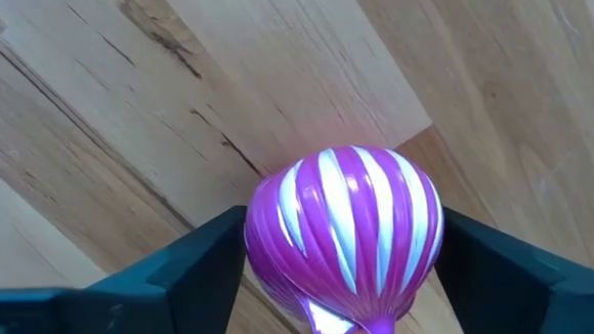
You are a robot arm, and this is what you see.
* **nearer of the point at (242, 180) and the point at (460, 320):** The point at (460, 320)
* **nearer of the point at (406, 12) and the point at (569, 243):** The point at (406, 12)
* **camera-to-point at (215, 54) distance:** 10.2 cm
* **depth at the point at (154, 234):** 12.4 cm
* **distance from camera to the point at (500, 198):** 11.3 cm
* **est. distance the point at (406, 12) to the point at (460, 320):** 8.7 cm
* **d(the point at (242, 180), the point at (500, 198)):** 9.0 cm
